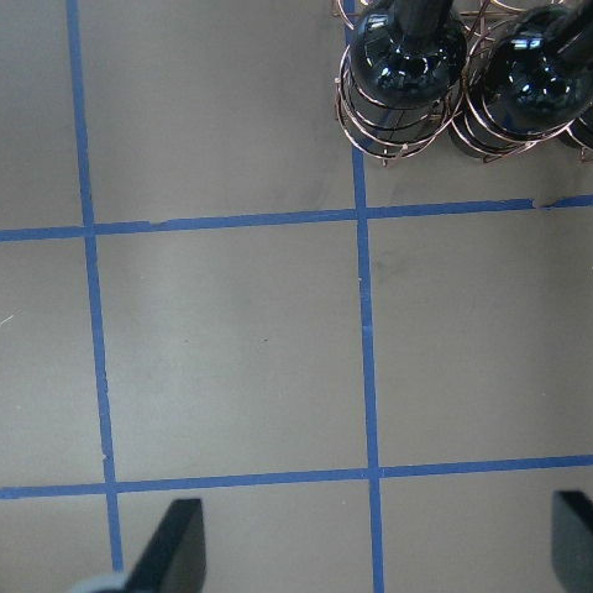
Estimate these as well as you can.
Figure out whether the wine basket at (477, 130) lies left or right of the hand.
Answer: Right.
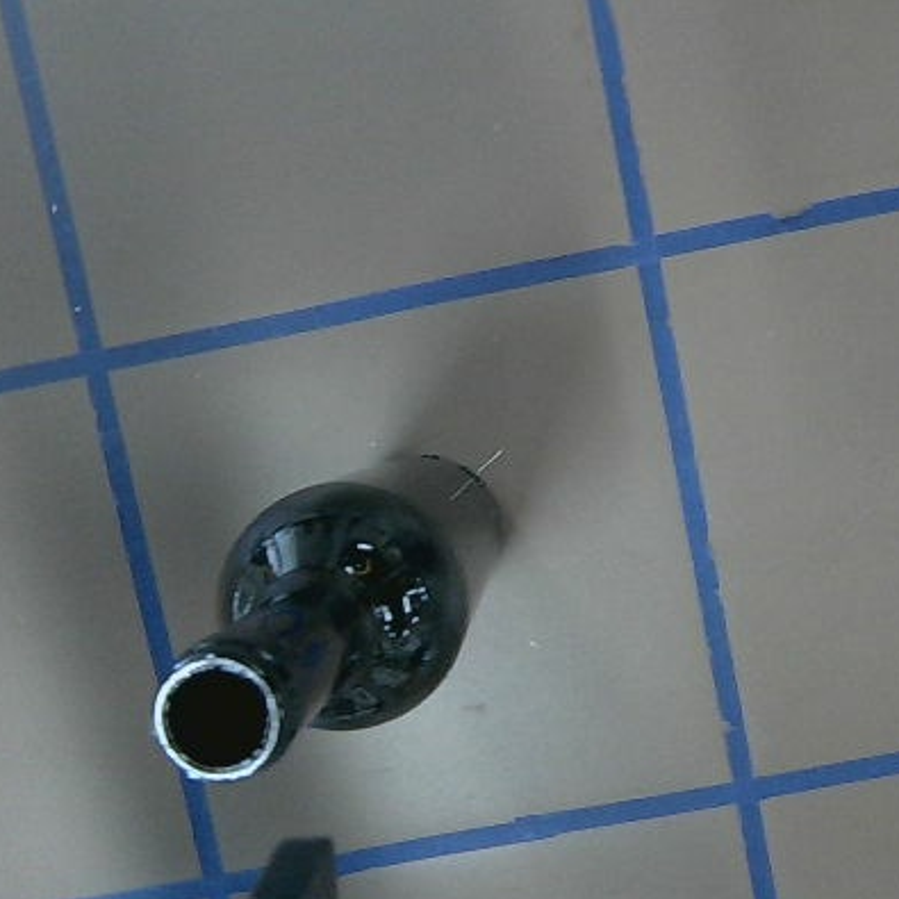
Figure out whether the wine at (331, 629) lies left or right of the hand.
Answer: Left.
